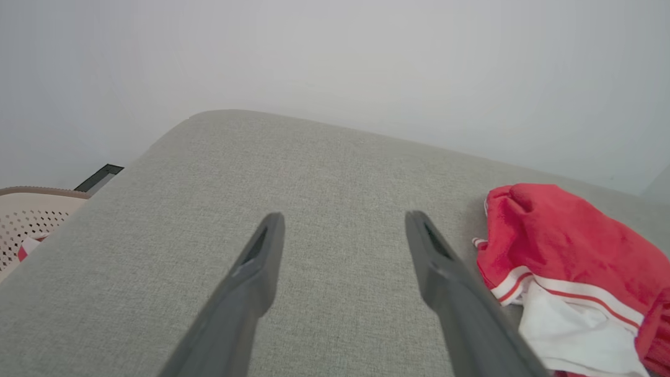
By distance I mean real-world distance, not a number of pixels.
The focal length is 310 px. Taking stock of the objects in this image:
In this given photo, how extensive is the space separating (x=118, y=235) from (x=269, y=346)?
0.179 metres

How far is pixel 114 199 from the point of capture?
323mm

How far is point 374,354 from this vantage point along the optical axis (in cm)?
23.0

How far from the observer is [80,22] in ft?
2.007

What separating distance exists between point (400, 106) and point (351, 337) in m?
0.501

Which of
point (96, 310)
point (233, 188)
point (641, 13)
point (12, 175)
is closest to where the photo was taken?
point (96, 310)

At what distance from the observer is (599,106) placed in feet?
1.938

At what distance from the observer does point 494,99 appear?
603 millimetres

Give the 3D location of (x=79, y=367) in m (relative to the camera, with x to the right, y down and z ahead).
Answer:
(-0.169, 0.118, 0.203)

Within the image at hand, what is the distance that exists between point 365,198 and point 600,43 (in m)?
0.561

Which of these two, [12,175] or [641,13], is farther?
[12,175]

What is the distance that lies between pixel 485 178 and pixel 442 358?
283 millimetres

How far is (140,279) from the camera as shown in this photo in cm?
25.4

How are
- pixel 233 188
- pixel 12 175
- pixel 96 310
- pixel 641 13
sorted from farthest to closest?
1. pixel 12 175
2. pixel 641 13
3. pixel 233 188
4. pixel 96 310

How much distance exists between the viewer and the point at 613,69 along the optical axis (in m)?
0.543

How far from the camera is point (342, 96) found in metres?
0.629

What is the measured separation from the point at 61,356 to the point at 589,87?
84.5cm

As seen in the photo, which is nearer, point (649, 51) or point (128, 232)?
point (128, 232)

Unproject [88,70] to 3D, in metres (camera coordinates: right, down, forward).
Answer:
(-0.561, -0.268, 0.682)

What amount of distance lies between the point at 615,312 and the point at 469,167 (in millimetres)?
260

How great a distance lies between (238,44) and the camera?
0.595 meters

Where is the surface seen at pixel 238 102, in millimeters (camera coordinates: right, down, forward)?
(-211, -189, 671)

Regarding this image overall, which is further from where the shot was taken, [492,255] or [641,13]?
[641,13]
